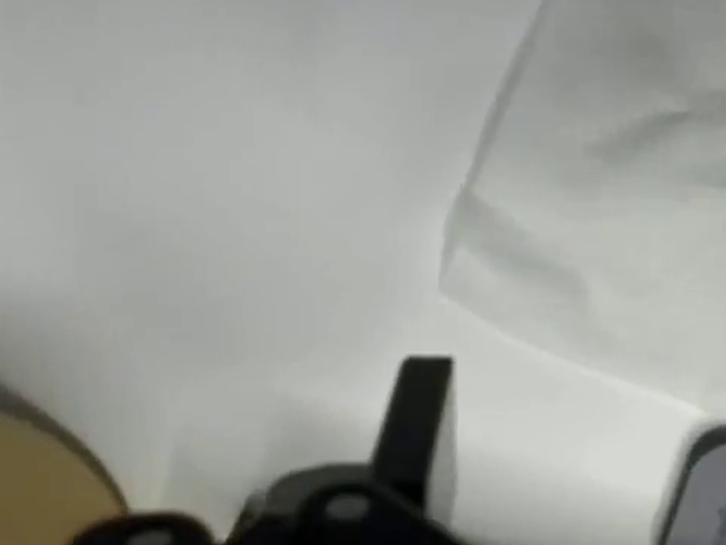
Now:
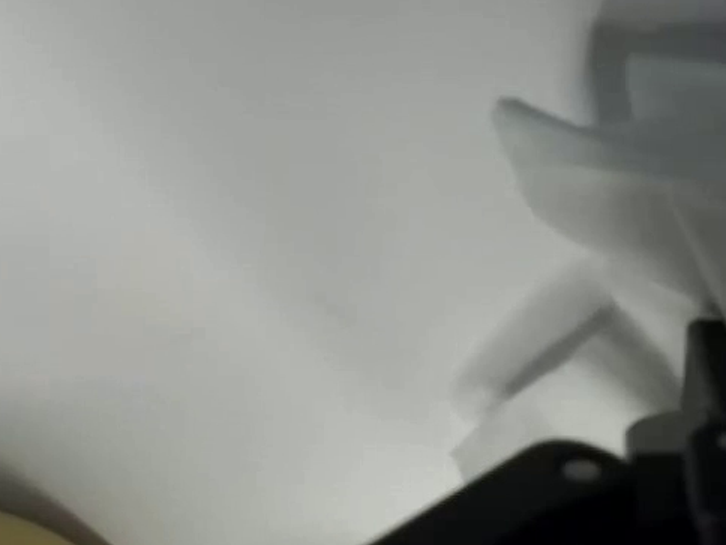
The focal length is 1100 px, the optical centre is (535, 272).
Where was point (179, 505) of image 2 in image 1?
[126, 383]
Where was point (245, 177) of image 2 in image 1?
[192, 103]
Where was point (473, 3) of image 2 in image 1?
out of view
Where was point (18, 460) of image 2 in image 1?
out of view
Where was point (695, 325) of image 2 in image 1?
moved
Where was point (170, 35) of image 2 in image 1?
out of view
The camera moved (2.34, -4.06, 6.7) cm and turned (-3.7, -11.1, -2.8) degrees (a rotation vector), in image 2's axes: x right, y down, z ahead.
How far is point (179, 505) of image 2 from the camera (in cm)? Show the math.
In image 1: (126, 383)
Lens distortion: small
Without the rotation = (126, 383) rotated by (3.7, 11.1, 2.8) degrees = (353, 294)
Parallax in y = 294 − 505 = -211 px
Pixels from centre = 294 − 272 = 22 px
Depth = (focal length × move down − pixels from centre × move ahead) ÷ parallax = (1100 × (-4.06) − 22 × 6.7) ÷ (-211) = (-4466 − 147.4) ÷ (-211) = -4613.4 ÷ (-211) = 21.9 cm
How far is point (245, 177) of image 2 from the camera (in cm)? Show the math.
In image 1: (192, 103)
Lens distortion: small
Without the rotation = (192, 103) rotated by (3.7, 11.1, 2.8) degrees = (422, 26)
Parallax in x = 422 − 245 = 177 px
Pixels from centre = 422 − 535 = -113 px
Depth = (focal length × move right − pixels from centre × move ahead) ÷ parallax = (1100 × 2.34 − (-113) × 6.7) ÷ 177 = (2574 − (-757.1)) ÷ 177 = 3331.1 ÷ 177 = 18.8 cm
